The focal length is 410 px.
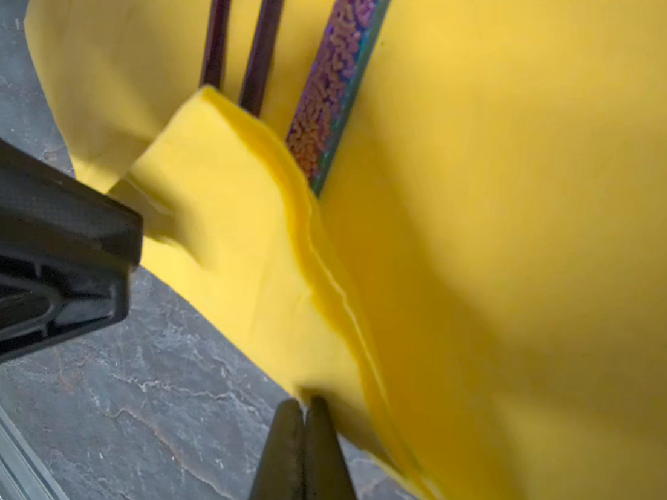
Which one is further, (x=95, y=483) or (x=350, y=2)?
(x=95, y=483)

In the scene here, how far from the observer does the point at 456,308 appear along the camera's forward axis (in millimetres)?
89

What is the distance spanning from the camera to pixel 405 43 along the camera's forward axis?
0.080 metres

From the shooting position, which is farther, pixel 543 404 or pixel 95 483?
pixel 95 483

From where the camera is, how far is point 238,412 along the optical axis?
0.440ft

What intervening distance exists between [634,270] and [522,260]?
0.017 metres

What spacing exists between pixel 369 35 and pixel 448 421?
80 mm

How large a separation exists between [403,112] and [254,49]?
0.042 m

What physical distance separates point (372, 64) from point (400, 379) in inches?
2.64

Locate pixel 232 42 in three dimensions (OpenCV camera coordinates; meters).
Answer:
(-0.027, -0.051, 0.100)

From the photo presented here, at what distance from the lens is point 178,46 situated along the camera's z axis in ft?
0.362

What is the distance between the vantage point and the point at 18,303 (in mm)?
85

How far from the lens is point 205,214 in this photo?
0.100 m

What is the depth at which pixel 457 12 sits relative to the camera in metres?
0.074

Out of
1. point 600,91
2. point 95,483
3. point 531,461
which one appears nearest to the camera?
point 600,91

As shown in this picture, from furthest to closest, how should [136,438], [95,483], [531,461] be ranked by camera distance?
[95,483] → [136,438] → [531,461]

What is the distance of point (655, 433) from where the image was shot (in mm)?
78

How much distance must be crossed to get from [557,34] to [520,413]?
67 mm

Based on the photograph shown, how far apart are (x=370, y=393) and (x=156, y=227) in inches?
2.74

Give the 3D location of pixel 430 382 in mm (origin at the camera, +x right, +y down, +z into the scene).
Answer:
(21, 27, 96)

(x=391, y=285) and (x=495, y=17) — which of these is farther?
(x=391, y=285)

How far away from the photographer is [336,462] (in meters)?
0.078

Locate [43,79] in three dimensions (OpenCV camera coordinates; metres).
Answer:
(-0.119, -0.065, 0.151)
